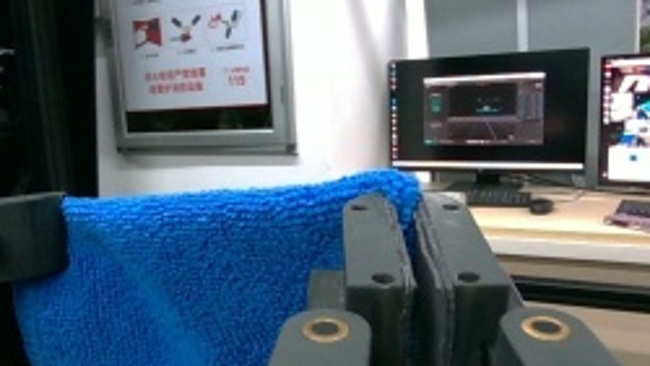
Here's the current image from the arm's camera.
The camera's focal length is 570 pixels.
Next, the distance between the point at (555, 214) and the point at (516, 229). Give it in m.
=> 0.17 metres
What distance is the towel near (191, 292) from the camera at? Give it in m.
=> 0.16 metres
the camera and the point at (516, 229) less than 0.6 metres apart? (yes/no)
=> no
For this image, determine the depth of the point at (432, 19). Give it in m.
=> 1.94 metres
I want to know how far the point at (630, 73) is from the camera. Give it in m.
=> 1.47 metres
